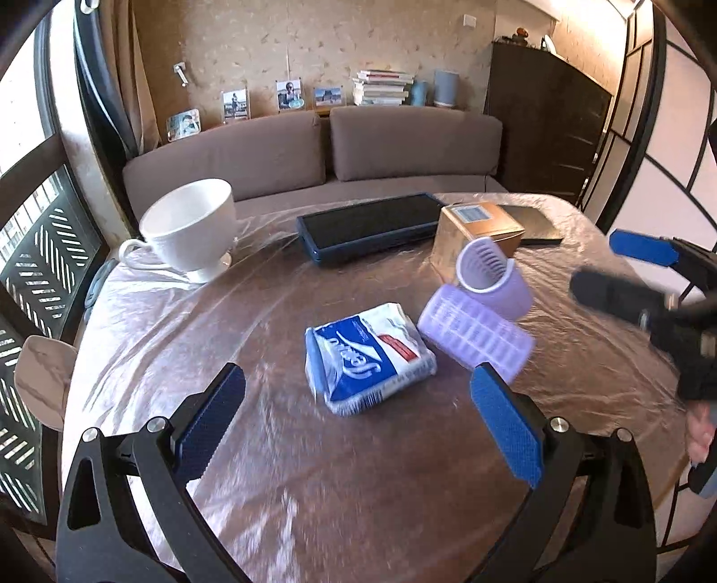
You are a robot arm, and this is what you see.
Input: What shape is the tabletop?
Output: Roughly round
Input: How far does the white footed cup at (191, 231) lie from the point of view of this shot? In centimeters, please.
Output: 15.7 cm
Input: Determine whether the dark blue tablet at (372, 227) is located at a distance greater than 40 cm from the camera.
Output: nope
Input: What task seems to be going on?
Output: The gripper seems to be about to pick up something from the table.
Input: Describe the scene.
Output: A table with a shiny brown covering holds a white cup, a dark flat device, a small orange-brown box, two light purple ridged objects and a blue-and-white packet. Behind it are a sofa, a dark cabinet, and a ledge with photos and stacked books. Dark gripper jaws with blue pads reach in from the bottom, and another gripper-like device is at the right.
